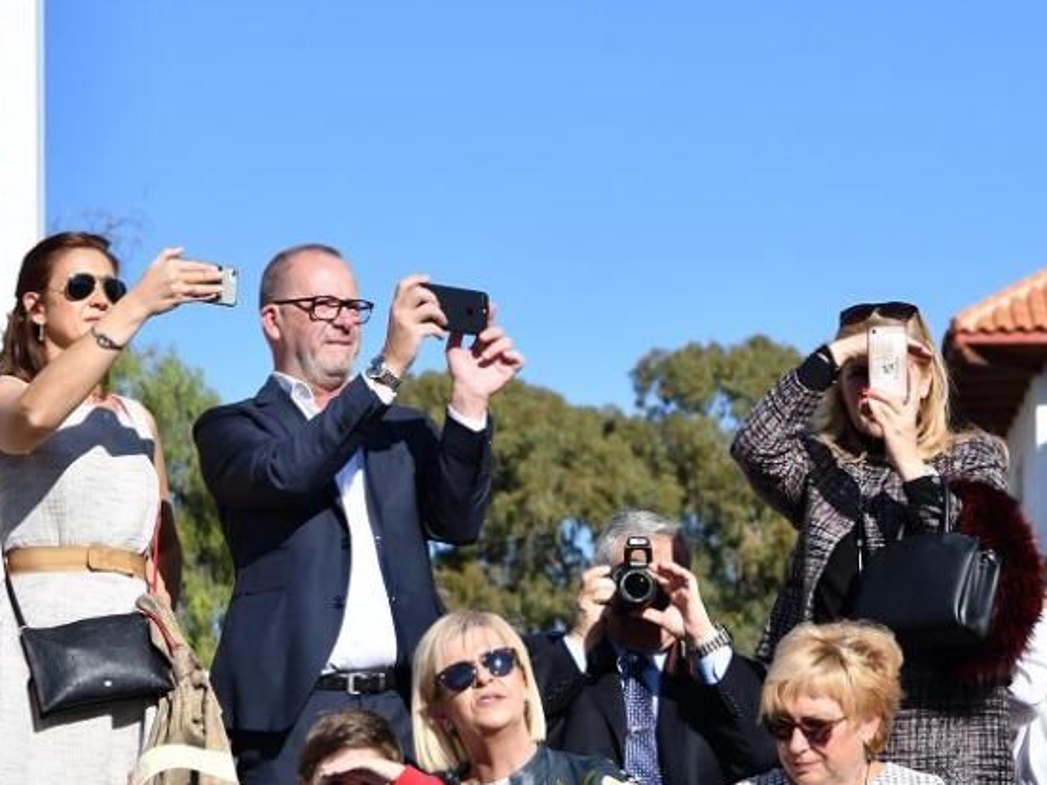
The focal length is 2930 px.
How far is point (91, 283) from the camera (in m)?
6.562
